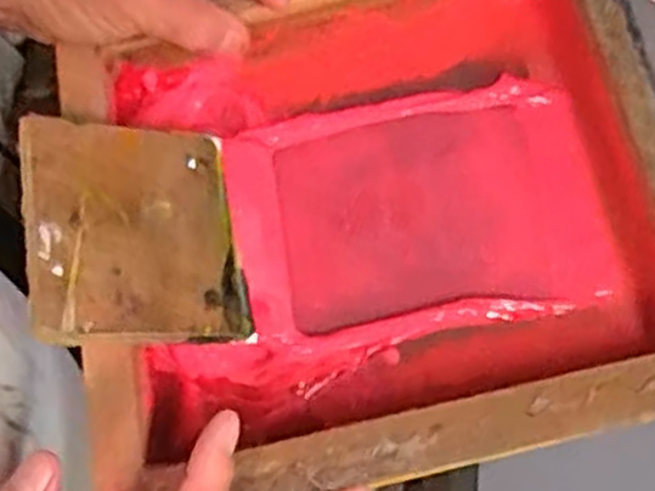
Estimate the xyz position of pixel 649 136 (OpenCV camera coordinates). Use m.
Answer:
(0.132, -0.045, 0.376)

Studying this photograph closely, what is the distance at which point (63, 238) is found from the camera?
0.374 meters

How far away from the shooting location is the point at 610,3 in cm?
40.3

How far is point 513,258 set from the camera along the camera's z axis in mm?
415

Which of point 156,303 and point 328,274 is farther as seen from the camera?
point 328,274

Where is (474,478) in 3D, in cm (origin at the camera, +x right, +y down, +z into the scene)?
(8.1, 12.9, 51.1)

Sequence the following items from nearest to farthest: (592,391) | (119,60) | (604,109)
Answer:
(592,391) < (604,109) < (119,60)

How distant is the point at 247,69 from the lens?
461 mm

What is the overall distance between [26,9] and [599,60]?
0.843 feet

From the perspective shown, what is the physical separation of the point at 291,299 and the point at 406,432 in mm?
92

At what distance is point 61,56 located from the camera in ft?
1.410

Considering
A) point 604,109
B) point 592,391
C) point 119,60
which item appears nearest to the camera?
point 592,391

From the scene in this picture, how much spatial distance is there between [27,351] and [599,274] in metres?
0.266

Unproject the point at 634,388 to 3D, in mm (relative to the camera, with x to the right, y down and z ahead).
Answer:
(117, 54, 351)

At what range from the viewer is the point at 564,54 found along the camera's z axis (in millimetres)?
444

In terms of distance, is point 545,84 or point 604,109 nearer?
point 604,109

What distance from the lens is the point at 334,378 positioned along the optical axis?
40.7 centimetres

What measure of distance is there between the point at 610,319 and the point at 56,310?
236 millimetres

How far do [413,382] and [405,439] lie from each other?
0.188ft

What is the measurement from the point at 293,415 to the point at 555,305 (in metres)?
0.126

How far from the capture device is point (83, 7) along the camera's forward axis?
398mm

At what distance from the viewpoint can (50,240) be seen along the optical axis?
1.217ft

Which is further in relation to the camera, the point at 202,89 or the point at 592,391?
the point at 202,89
